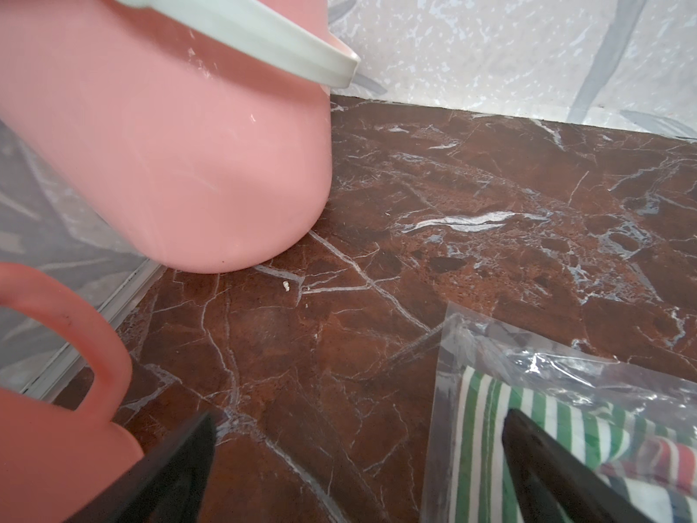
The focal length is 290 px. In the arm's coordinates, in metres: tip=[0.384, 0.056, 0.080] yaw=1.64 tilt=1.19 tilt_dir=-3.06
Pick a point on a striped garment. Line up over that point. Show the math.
Striped garment: pixel (482, 500)
Going straight down, the gripper lands at: (361, 464)
Error right in the picture: about 0.054 m
Error up in the picture: about -0.014 m
Picture right, in the arm's axes = (cos(yaw), sin(yaw)) = (cos(1.64), sin(1.64)) = (-0.069, 0.998)
Picture up, in the arm's axes = (-sin(yaw), cos(yaw)) = (-0.998, -0.069)
Move = error right * picture right + error up * picture up = 0.054 * (-0.069, 0.998) + (-0.014) * (-0.998, -0.069) = (0.010, 0.055) m
Goal = tip + move = (0.384, 0.056) + (0.010, 0.055) = (0.394, 0.111) m
Distance to move = sqrt(0.010^2 + 0.055^2) = 0.056 m
Lined up already (within 0.02 m)? 0.056 >= 0.02, so no
